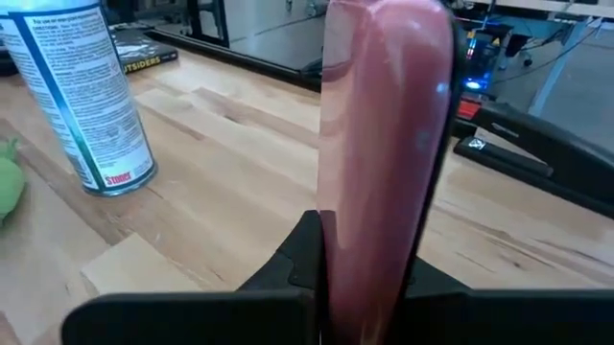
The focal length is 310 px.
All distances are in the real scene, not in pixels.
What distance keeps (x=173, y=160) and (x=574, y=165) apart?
1.287 feet

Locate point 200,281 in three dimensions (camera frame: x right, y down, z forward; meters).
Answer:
(-0.075, 0.076, 0.221)

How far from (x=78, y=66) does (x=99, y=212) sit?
0.12 metres

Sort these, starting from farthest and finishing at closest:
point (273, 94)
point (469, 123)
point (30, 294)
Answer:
point (273, 94) → point (469, 123) → point (30, 294)

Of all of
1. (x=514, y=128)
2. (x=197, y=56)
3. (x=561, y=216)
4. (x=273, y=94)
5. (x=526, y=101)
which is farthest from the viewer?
(x=526, y=101)

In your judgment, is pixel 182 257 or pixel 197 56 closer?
pixel 182 257

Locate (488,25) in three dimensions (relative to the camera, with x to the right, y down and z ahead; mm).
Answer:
(1212, -983, 2049)

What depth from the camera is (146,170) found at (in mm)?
296

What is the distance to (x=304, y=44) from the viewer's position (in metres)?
3.44

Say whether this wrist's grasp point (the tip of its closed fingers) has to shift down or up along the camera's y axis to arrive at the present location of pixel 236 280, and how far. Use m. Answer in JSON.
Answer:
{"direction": "down", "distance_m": 0.057}

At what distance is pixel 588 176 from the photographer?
28.0 cm

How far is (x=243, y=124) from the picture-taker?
398 mm

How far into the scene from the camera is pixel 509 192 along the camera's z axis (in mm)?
301

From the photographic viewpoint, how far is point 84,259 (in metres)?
0.23

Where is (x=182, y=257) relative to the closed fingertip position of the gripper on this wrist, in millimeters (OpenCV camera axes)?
(-104, 45, 127)

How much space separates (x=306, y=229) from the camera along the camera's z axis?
8.7 centimetres

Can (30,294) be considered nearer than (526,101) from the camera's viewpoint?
Yes

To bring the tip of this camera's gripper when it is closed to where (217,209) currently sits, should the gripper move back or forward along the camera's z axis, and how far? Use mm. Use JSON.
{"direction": "forward", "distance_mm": 169}

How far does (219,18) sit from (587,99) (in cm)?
316.8

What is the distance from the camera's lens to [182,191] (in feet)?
0.97

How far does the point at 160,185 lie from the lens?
30.2 centimetres

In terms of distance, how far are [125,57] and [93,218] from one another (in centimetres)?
39.3

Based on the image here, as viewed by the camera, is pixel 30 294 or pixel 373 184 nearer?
pixel 373 184

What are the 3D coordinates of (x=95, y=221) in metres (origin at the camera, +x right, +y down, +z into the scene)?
(-0.178, 0.041, 0.263)

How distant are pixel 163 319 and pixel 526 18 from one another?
2.56 m

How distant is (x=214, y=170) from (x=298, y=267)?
27.5 cm

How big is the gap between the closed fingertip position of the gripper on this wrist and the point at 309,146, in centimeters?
25.6
